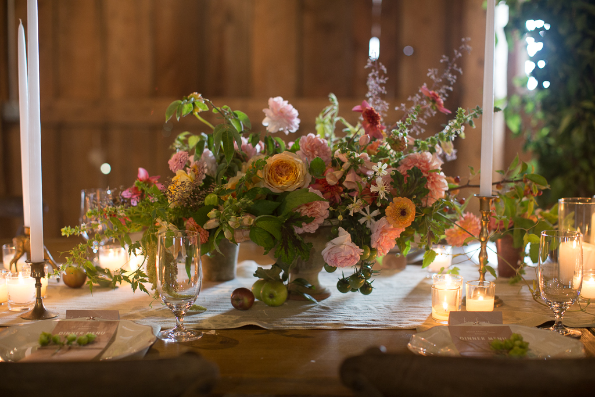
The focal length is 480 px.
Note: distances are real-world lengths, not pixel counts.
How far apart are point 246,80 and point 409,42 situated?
3.36 ft

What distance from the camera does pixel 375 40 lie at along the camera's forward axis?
2.94m

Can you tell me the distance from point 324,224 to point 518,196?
1.66 feet

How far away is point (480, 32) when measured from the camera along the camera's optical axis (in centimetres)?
273

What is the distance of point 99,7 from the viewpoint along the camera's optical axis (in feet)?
9.64

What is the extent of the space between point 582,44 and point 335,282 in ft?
5.40

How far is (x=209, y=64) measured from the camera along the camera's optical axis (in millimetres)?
2994

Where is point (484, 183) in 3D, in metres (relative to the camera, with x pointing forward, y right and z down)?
(0.98, 0.38, -0.03)

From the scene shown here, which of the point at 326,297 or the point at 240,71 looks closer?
the point at 326,297

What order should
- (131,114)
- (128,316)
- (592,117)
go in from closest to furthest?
1. (128,316)
2. (592,117)
3. (131,114)

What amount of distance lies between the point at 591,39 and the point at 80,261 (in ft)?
7.05

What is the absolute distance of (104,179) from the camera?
304cm

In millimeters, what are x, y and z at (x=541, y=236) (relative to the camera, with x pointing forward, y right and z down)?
(857, 438, 69)

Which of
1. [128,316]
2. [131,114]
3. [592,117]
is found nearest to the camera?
[128,316]

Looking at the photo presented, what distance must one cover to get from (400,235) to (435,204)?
0.35ft

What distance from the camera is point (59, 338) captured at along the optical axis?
760mm

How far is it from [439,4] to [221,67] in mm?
1369

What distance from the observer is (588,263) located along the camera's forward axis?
3.42ft

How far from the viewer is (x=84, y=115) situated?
9.60 feet

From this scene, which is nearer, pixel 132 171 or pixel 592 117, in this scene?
pixel 592 117

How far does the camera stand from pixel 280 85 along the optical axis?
9.53 feet

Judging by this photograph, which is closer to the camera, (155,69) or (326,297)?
(326,297)

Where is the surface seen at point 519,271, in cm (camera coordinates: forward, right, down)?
(113, 53, 17)
